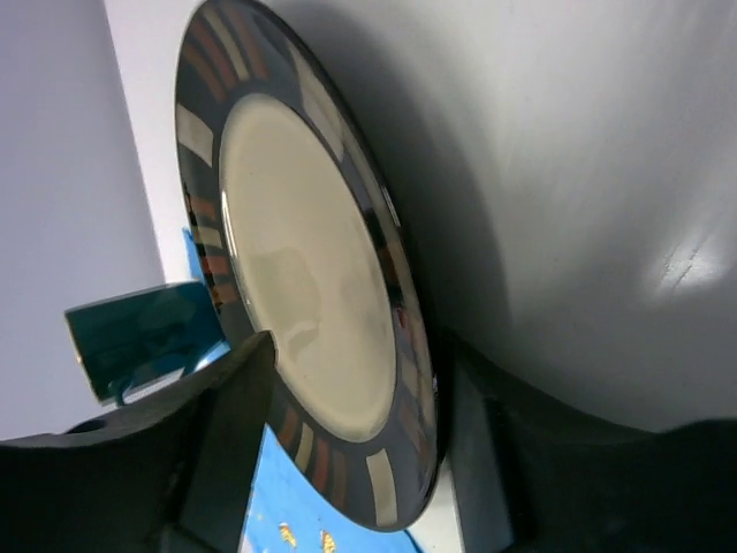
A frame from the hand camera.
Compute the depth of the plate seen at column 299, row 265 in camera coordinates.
8.2 in.

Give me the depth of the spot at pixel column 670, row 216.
3.3 in.

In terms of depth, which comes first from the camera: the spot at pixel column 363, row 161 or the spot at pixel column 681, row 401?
The spot at pixel column 681, row 401.

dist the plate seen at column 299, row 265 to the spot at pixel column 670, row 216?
6.0 in.

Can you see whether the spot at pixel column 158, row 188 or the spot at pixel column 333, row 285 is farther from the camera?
The spot at pixel column 158, row 188.

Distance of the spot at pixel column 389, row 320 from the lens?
6.1 in.

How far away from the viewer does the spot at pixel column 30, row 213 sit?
20.3 in.

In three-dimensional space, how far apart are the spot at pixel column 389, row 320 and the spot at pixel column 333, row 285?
1.6 in.

